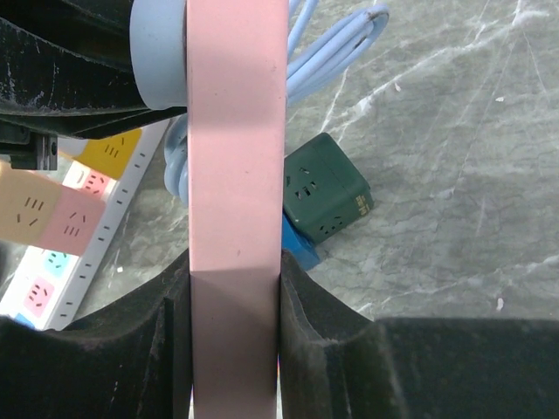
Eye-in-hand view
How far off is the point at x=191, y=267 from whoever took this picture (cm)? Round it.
11

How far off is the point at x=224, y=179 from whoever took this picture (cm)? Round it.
11

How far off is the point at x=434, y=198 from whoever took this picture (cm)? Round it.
29

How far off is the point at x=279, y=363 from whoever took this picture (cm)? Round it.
12

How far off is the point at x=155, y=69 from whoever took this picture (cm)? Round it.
11

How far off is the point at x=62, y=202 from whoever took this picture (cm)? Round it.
32

